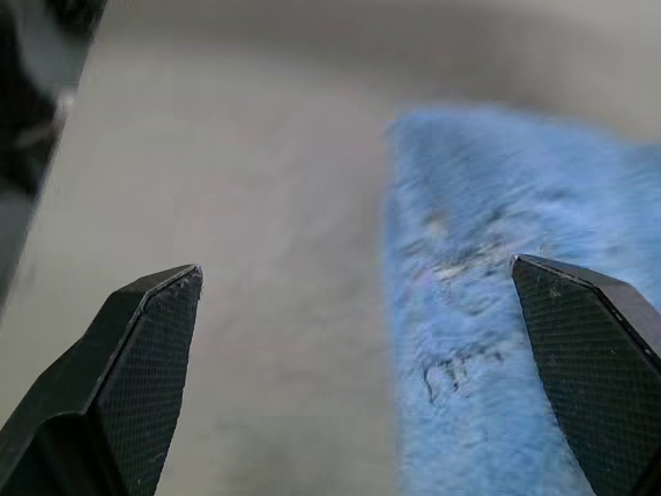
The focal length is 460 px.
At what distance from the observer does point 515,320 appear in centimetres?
10.4

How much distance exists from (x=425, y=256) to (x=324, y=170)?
0.054 m

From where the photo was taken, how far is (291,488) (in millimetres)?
109

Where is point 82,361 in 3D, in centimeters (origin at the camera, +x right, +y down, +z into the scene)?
(-3.4, 1.6, 6.1)

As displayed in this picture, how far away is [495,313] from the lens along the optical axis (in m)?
0.106

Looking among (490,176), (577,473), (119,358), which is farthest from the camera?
(490,176)

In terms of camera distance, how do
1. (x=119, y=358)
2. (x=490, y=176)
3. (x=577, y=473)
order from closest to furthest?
(x=119, y=358) → (x=577, y=473) → (x=490, y=176)

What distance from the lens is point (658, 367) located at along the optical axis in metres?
0.063

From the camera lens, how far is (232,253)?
148 millimetres

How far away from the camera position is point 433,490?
9.6cm

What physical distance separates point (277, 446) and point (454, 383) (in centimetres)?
4.7

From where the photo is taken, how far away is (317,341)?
0.127 meters

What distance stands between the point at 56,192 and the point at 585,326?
0.535ft

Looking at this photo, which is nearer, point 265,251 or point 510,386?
point 510,386

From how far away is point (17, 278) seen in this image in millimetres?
143

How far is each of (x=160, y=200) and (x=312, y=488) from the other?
103 mm

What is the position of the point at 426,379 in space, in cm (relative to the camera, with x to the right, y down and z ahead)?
(2.3, 3.1, 10.9)

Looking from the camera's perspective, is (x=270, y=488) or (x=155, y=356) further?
(x=270, y=488)

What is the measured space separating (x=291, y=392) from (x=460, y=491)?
47 millimetres

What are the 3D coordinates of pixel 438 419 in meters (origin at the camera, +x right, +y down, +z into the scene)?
(0.024, 0.038, 0.103)

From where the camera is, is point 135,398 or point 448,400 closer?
point 135,398

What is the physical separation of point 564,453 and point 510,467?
0.035ft

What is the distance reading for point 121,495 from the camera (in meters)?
0.064
